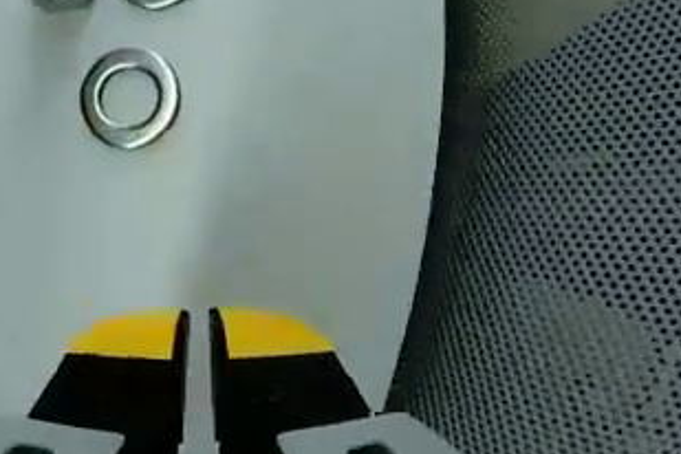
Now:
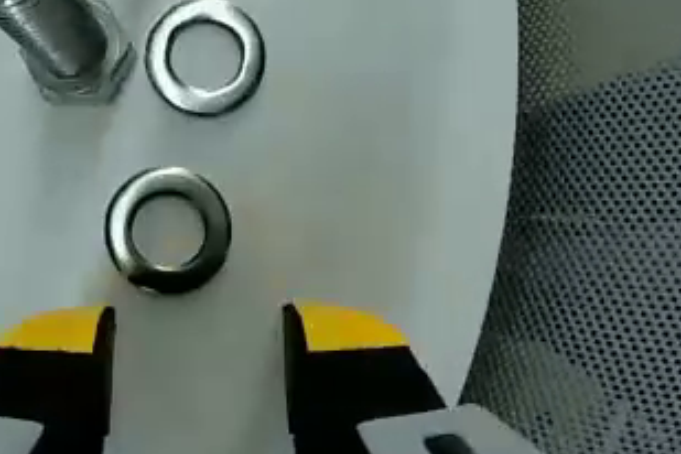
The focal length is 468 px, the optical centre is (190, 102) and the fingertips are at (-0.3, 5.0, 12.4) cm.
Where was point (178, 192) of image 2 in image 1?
[139, 67]
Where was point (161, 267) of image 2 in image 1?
[125, 125]
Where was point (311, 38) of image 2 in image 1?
out of view
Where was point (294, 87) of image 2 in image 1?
out of view
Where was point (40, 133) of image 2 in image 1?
[29, 32]
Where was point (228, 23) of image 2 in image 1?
out of view
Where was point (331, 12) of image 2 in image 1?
out of view
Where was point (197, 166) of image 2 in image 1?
[153, 46]
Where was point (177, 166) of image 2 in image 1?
[137, 47]
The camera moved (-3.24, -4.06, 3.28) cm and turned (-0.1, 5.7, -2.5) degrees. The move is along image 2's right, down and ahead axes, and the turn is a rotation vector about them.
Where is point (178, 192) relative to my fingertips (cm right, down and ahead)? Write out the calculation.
Match in image 1: (139, 67)
Lens distortion: small
Without the rotation = (139, 67) rotated by (0.1, -5.7, 2.5) degrees = (93, 62)
Shift in y = 62 - 192 = -130 px
Pixels from centre = 62 - 102 = -40 px
Depth = (focal length × move down - pixels from centre × move ahead) / shift = (468 × (-4.06) - (-40) × 3.28) / (-130) = (-1900.08 - (-131.2)) / (-130) = -1768.88 / (-130) = 13.6 cm
Right of the camera = (x - centre x) × depth / focal length = (178 - 190) × 13.6 / 468 = -0.3 cm
Down from the camera = (y - centre y) × depth / focal length = (192 - 102) × 13.6 / 468 = 2.6 cm
Offset = (right, down, depth) - fingertips = (-0.3, 2.6, 13.6) - (-0.3, 5.0, 12.4) = (0.0, -2.4, 1.2) cm
Would the fingertips close on that exact spot? no
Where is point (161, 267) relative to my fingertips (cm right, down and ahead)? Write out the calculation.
Match in image 1: (125, 125)
Lens distortion: small
Without the rotation = (125, 125) rotated by (0.1, -5.7, 2.5) degrees = (76, 121)
Shift in y = 121 - 267 = -146 px
Pixels from centre = 121 - 102 = 19 px
Depth = (focal length × move down - pixels from centre × move ahead) / shift = (468 × (-4.06) - 19 × 3.28) / (-146) = (-1900.08 - 62.32) / (-146) = -1962.4 / (-146) = 13.4 cm
Right of the camera ≈ -0.9 cm
Down from the camera ≈ 5.0 cm
Offset = (right, down, depth) - fingertips = (-0.9, 5.0, 13.4) - (-0.3, 5.0, 12.4) = (-0.6, 0.0, 1.0) cm
Would the fingertips close on that exact spot? maybe
